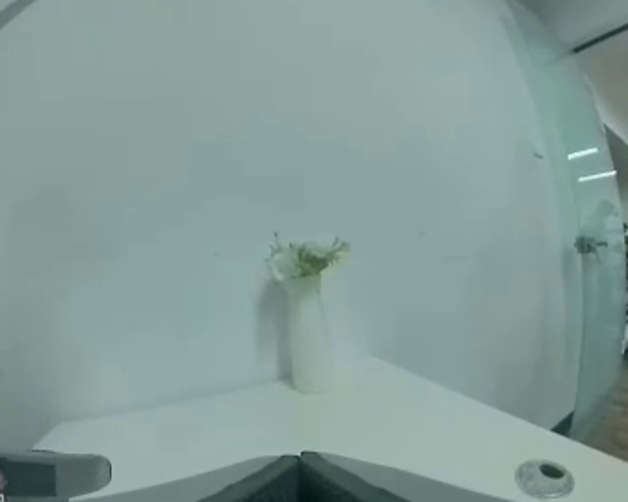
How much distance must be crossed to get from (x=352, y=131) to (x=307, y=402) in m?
0.67

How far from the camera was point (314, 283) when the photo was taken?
0.53 m

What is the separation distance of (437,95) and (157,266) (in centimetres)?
97.8

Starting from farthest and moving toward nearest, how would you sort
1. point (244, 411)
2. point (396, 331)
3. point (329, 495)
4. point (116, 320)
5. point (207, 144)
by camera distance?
point (396, 331) > point (207, 144) > point (116, 320) > point (244, 411) > point (329, 495)

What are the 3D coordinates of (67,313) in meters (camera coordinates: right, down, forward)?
(-0.535, 0.108, 0.479)

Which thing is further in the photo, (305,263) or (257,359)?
(257,359)

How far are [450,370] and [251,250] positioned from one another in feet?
2.22

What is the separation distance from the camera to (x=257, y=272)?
2.041 ft

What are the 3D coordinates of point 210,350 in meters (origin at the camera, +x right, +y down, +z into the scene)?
(-0.229, 0.212, 0.564)

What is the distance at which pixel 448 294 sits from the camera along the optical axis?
30.75 inches

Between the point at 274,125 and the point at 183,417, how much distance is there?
687 mm

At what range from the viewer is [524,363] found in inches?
34.52

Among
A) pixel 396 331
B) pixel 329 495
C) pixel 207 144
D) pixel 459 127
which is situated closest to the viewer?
pixel 329 495

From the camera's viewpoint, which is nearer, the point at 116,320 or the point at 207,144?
the point at 116,320

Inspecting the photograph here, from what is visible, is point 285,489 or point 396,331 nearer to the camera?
point 285,489

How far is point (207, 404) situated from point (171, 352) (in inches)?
5.45

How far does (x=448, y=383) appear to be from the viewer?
2.449ft

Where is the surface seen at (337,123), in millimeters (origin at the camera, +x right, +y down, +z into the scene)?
(61, -338, 740)

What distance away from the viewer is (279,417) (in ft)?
1.38

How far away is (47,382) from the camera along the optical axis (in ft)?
1.42

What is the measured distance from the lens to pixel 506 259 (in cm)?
88.6

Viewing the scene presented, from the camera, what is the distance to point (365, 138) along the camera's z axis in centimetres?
76.0

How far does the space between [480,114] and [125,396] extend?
4.551 feet
